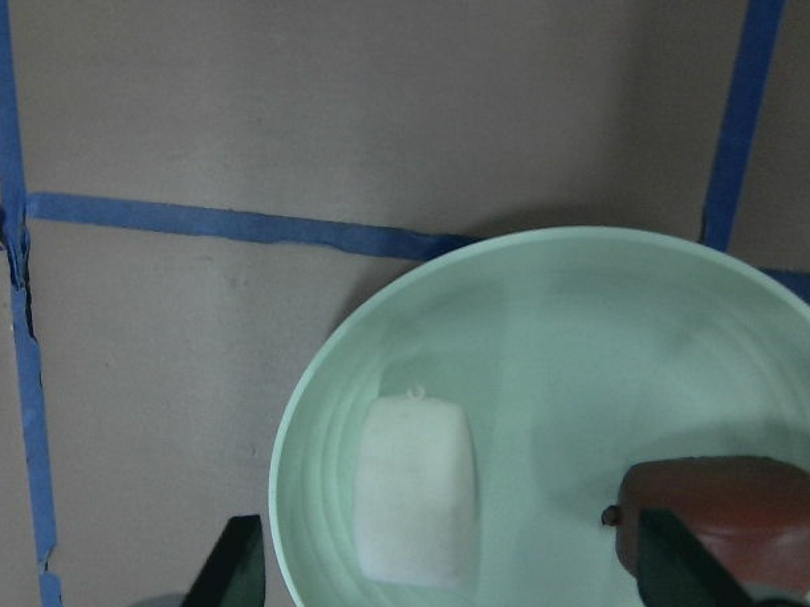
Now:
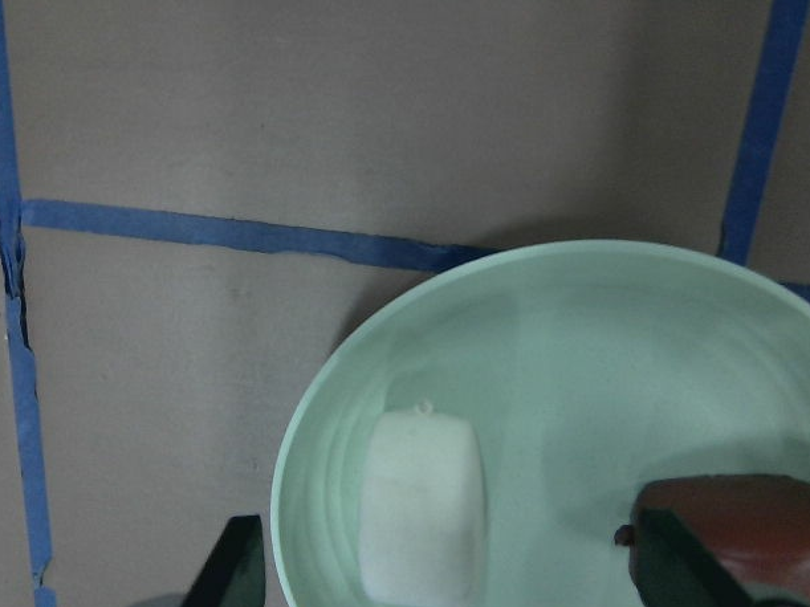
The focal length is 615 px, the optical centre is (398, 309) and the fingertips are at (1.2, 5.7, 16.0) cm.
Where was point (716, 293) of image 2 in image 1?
[697, 278]
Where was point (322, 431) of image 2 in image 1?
[318, 416]
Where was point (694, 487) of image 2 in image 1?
[679, 470]
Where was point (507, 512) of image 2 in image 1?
[497, 494]
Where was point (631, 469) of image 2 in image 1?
[618, 452]
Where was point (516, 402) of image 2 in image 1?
[505, 386]
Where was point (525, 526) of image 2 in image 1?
[516, 508]
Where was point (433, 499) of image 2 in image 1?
[424, 478]
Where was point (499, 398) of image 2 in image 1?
[489, 382]
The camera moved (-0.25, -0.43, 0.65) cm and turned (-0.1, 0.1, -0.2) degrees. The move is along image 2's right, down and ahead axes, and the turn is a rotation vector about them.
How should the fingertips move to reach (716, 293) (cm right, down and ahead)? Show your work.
Same point in image 1: (697, 278)
Lens distortion: small
Corrected for the turn = (697, 278) rotated by (0.1, -0.1, 0.2) degrees = (696, 278)
Disparity in x = 696 − 716 = -20 px
Pixels from centre = 696 − 398 = 298 px
Depth = (focal length × move right − pixels from centre × move ahead) ÷ disparity = (615 × (-0.25) − 298 × 0.65) ÷ (-20) = (-153.75 − 193.7) ÷ (-20) = -347.45 ÷ (-20) = 17.4 cm
Right of the camera = (x − centre x) × depth ÷ focal length = (716 − 398) × 17.4 ÷ 615 = 9.0 cm
Down from the camera = (y − centre y) × depth ÷ focal length = (293 − 309) × 17.4 ÷ 615 = -0.5 cm
From the fingertips = (right, down, depth) − fingertips = (9.0, -0.5, 17.4) − (1.2, 5.7, 16.0) = (7.8, -6.2, 1.4) cm
Between the fingers? no
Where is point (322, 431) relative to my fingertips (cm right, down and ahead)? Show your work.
Same point in image 1: (318, 416)
Lens distortion: small
Corrected for the turn = (318, 416) rotated by (0.1, -0.1, 0.2) degrees = (317, 415)
Disparity in y = 415 − 431 = -16 px
Pixels from centre = 415 − 309 = 106 px
Depth = (focal length × move down − pixels from centre × move ahead) ÷ disparity = (615 × (-0.43) − 106 × 0.65) ÷ (-16) = (-264.45 − 68.9) ÷ (-16) = -333.35 ÷ (-16) = 20.8 cm
Right of the camera = (x − centre x) × depth ÷ focal length = (322 − 398) × 20.8 ÷ 615 = -2.6 cm
Down from the camera = (y − centre y) × depth ÷ focal length = (431 − 309) × 20.8 ÷ 615 = 4.1 cm
From the fingertips = (right, down, depth) − fingertips = (-2.6, 4.1, 20.8) − (1.2, 5.7, 16.0) = (-3.8, -1.6, 4.8) cm
Between the fingers? no
